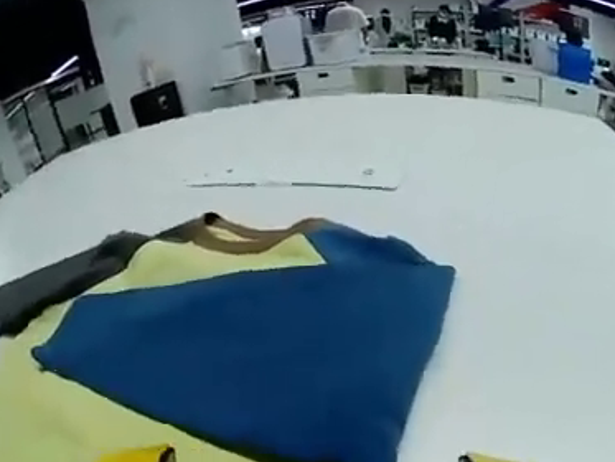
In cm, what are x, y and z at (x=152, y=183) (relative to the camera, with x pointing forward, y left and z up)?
(52.6, 24.9, 8.4)

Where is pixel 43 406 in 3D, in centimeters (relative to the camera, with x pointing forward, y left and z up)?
(17.1, 19.0, -11.3)

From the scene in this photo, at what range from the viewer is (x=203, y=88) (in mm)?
2721

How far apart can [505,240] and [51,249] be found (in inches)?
22.28

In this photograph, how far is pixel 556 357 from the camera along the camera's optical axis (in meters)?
0.157

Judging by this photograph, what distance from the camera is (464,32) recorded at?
4311mm

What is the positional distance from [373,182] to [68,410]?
35.3 cm

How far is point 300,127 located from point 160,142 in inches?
15.53

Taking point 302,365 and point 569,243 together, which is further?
point 569,243

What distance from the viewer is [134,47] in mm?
2521

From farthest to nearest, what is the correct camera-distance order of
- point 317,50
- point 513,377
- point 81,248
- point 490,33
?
point 490,33, point 317,50, point 81,248, point 513,377

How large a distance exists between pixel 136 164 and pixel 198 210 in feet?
1.288

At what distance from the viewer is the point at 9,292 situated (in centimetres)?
32.5

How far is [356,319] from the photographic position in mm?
196

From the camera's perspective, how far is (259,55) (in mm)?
2472

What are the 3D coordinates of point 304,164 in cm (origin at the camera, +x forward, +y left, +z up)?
(45.6, 0.4, 8.9)

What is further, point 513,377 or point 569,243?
point 569,243

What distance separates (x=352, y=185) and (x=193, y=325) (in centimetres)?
23.3

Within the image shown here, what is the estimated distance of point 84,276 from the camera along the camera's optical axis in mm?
296

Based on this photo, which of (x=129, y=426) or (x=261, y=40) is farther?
(x=261, y=40)

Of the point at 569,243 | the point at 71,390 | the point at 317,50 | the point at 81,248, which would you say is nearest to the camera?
the point at 71,390

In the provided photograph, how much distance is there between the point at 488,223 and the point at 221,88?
278.6 cm

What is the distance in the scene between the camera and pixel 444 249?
259 mm
